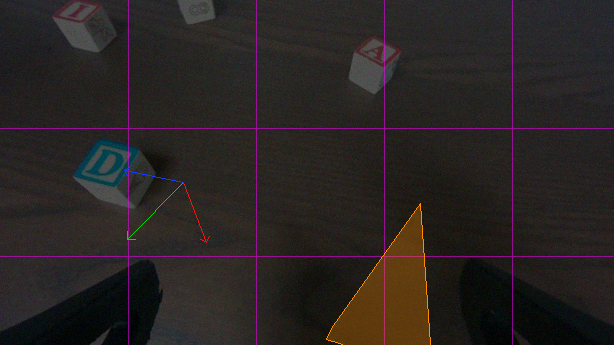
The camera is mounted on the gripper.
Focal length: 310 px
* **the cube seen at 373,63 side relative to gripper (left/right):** right
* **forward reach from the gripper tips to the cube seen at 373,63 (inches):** 7.7
